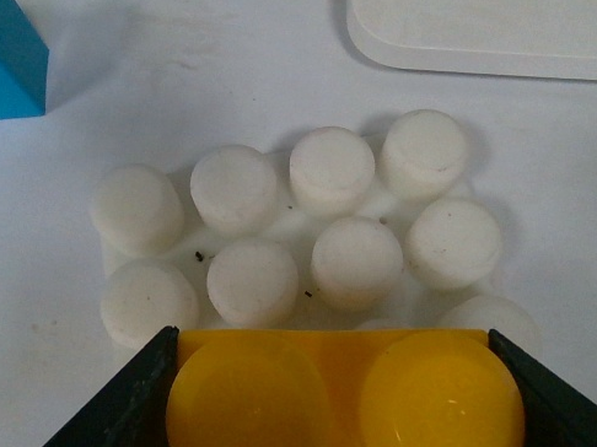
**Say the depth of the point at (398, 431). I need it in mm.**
72mm

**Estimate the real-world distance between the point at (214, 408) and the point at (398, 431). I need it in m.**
0.028m

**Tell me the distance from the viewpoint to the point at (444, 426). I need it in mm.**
72mm

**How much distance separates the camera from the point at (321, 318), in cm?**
15.1cm

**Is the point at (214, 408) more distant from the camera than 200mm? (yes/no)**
no

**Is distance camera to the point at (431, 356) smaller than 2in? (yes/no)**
no

